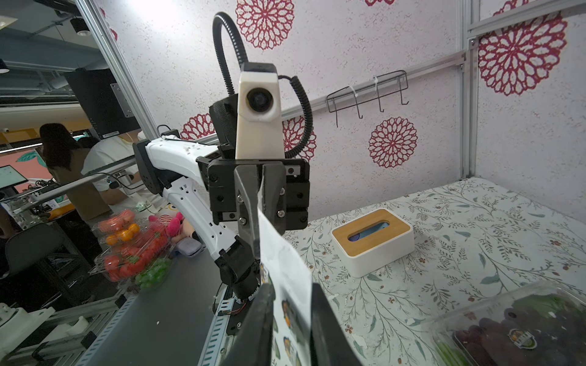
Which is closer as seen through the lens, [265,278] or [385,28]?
[265,278]

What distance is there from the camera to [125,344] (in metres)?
0.53

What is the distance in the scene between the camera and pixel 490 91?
0.60m

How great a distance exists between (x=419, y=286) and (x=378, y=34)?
64.7cm

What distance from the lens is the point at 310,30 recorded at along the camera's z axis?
61.5 cm

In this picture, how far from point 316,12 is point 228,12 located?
0.26 metres

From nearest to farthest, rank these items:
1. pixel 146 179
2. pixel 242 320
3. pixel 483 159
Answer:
pixel 146 179 → pixel 242 320 → pixel 483 159

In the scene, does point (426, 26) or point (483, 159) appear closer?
point (426, 26)

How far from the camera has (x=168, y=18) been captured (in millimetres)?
603

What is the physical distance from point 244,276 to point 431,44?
32.45 inches

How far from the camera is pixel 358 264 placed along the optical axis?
1.563ft

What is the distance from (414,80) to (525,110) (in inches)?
10.93

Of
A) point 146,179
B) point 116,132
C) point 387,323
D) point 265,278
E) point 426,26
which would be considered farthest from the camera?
point 116,132

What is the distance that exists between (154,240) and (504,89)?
3.843 ft

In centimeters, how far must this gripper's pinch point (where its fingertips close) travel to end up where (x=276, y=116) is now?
13.5

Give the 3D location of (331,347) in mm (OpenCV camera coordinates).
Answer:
(12, 47, 61)

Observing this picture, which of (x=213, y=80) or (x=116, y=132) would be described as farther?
(x=116, y=132)

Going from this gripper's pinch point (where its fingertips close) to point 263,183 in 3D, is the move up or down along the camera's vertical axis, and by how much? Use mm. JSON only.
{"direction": "up", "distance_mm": 47}

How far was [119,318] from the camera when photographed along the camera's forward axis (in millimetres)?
617

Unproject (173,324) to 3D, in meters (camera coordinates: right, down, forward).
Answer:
(-0.307, 0.357, 0.537)

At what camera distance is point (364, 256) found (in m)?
0.47

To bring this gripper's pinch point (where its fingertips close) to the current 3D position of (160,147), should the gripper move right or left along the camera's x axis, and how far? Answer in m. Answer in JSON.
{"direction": "left", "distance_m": 0.255}

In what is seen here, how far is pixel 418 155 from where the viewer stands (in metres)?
0.75

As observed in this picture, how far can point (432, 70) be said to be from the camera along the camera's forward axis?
2.049 ft

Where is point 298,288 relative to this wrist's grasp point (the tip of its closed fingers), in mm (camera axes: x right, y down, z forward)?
(2, -11, -16)

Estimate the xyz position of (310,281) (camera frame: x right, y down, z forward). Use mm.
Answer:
(7, 34, 74)

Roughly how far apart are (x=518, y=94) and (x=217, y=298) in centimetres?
94.8
